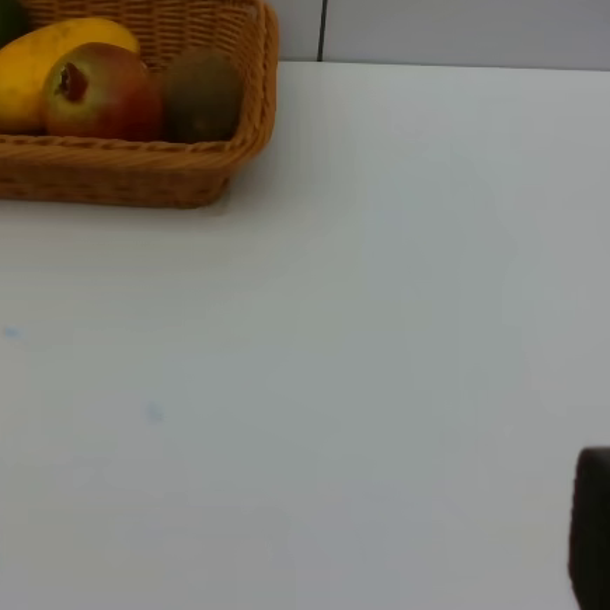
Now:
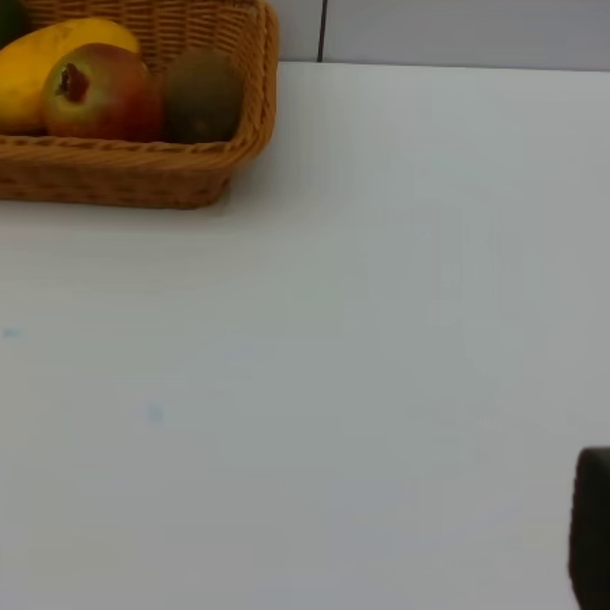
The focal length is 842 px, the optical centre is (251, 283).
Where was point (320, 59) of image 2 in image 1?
[320, 58]
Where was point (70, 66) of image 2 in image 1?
[70, 66]
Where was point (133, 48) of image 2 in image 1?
[133, 47]
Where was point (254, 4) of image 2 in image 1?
[254, 4]
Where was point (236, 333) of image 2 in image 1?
[235, 332]
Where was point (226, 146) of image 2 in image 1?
[226, 145]
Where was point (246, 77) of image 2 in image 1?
[245, 77]
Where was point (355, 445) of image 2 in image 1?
[354, 445]
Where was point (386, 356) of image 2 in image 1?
[385, 356]
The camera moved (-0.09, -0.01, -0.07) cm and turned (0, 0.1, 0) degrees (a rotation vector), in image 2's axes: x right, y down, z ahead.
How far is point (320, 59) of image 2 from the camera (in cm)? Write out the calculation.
Same point in image 1: (320, 58)
Lens distortion: small
Without the rotation = (320, 58) rotated by (0, -0.1, 0) degrees = (319, 58)
Disparity in x = 319 − 320 = -1 px, too small to triangulate
Depth ≈ 68.2 cm
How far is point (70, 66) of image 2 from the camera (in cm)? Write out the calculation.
Same point in image 1: (70, 66)
Lens distortion: small
Without the rotation = (70, 66) rotated by (0, -0.1, 0) degrees = (68, 66)
Disparity in x = 68 − 70 = -2 px, too small to triangulate
Depth ≈ 51.2 cm
